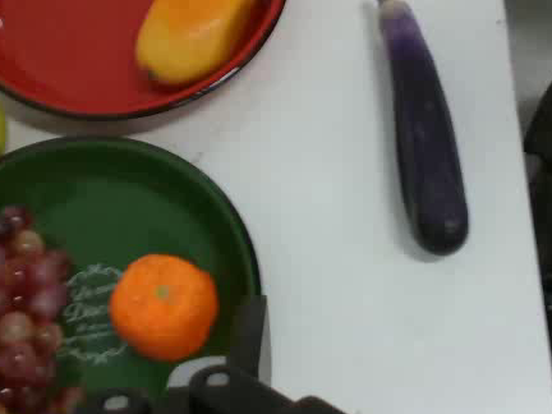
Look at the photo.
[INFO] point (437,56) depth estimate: 0.54 m
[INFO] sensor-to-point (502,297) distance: 0.48 m
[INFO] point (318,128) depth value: 0.53 m
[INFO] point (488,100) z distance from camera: 0.53 m
